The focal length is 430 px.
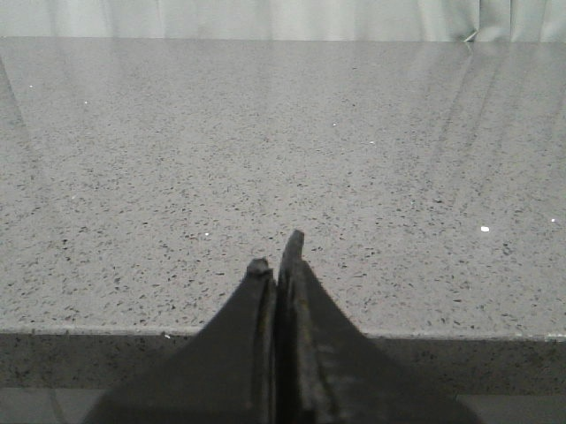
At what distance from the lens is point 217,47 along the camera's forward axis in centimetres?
69.9

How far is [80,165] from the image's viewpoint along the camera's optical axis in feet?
1.060

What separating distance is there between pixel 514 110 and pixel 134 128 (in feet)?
1.196

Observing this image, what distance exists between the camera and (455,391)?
0.635 ft

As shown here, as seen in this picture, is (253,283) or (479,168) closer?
(253,283)

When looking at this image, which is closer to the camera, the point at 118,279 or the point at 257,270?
the point at 257,270

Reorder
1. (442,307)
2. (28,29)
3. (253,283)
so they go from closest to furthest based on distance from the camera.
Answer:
(253,283) → (442,307) → (28,29)

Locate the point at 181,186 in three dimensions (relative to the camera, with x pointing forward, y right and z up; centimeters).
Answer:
(29.6, -6.9, 0.4)

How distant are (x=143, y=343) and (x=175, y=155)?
0.183 m

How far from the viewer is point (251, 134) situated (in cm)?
37.8

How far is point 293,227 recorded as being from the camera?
9.96 inches

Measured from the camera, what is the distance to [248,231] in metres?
0.249

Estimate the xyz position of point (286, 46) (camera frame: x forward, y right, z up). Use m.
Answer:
(0.709, 0.005, 0.238)

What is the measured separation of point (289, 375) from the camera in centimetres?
8.3

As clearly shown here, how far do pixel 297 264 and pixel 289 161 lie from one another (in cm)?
22.4

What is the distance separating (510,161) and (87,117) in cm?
36.9

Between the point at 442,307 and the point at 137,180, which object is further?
the point at 137,180

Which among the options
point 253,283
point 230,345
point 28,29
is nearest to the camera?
point 230,345

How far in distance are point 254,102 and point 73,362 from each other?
12.69 inches

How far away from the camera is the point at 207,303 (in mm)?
200

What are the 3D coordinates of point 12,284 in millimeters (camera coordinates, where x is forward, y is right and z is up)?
(210, -130, -45)

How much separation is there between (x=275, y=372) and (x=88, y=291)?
0.141 meters

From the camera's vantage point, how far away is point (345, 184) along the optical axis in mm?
300
